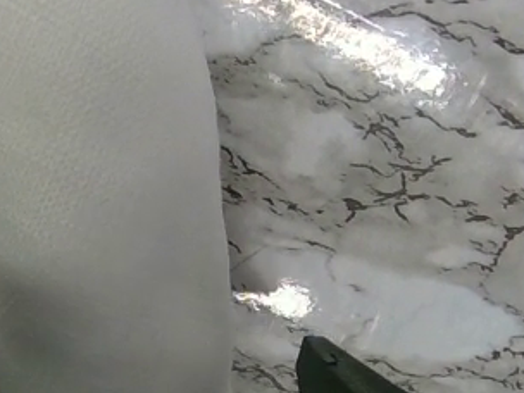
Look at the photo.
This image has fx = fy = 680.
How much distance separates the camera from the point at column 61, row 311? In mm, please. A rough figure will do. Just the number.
115
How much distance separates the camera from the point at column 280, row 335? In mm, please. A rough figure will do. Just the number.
172
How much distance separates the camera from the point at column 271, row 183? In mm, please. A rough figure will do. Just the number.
159
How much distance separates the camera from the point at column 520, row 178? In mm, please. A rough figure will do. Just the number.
172
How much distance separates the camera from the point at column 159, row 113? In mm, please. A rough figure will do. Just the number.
118
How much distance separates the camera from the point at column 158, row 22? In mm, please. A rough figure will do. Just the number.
116
